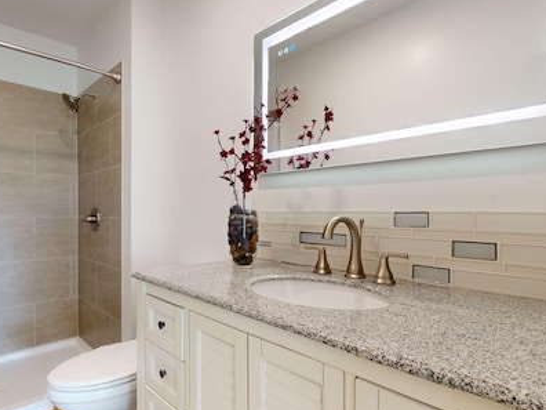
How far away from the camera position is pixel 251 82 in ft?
4.76

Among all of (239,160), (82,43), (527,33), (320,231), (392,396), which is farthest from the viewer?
(82,43)

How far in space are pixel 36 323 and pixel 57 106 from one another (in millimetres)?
1685

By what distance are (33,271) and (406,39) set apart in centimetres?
267

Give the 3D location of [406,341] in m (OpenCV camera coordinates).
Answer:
(0.20, 0.22, 0.55)

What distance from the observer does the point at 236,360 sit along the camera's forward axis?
735 millimetres

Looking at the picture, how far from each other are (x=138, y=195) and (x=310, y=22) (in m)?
1.25

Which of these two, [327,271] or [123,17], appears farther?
[123,17]

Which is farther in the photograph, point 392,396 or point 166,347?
point 166,347

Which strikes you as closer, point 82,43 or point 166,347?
point 166,347

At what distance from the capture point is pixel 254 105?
143 centimetres

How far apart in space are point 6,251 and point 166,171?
4.64 feet

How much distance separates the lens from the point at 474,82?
0.97 m

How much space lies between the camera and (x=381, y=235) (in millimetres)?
1081

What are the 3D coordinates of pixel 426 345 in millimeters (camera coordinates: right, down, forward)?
(227, 215, 539)

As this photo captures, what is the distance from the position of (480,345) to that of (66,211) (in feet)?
8.93

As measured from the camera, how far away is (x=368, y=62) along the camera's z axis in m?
1.16

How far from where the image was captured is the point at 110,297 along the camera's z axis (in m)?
2.00

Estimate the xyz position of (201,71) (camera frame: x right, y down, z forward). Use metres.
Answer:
(-0.38, -0.70, 1.68)

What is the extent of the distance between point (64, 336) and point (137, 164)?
162 cm

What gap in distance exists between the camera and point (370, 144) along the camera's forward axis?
1125mm

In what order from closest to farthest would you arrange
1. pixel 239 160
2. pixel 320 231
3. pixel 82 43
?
pixel 320 231 → pixel 239 160 → pixel 82 43

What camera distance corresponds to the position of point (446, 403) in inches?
18.6
